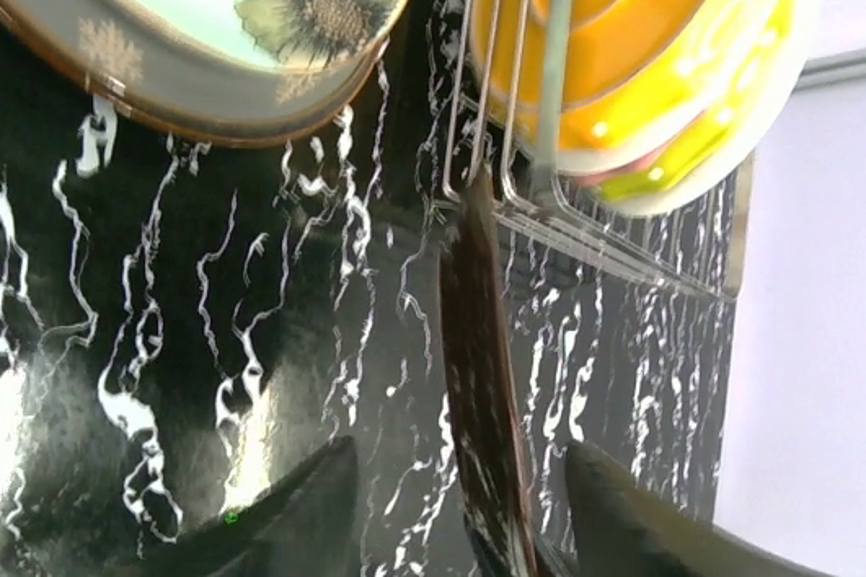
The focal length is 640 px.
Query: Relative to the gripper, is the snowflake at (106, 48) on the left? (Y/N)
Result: Y
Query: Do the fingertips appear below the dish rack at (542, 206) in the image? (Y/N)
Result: Y
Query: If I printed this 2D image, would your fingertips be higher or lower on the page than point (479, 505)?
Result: higher
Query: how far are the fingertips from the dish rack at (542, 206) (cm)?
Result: 22.6 cm
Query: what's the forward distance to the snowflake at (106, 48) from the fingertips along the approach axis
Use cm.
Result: 16.0 cm
